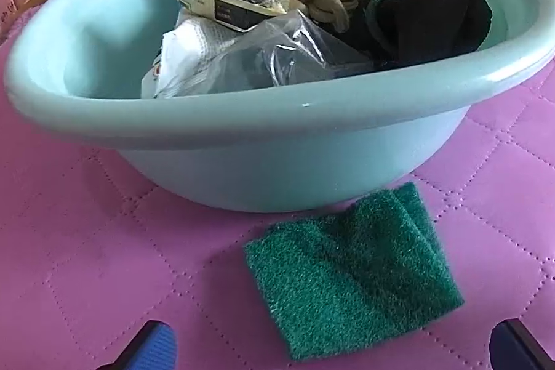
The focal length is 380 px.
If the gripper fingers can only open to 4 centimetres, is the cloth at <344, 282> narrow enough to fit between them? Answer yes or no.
No
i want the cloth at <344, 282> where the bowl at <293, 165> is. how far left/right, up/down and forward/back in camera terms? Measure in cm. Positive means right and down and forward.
-1.8, -4.3, -2.9
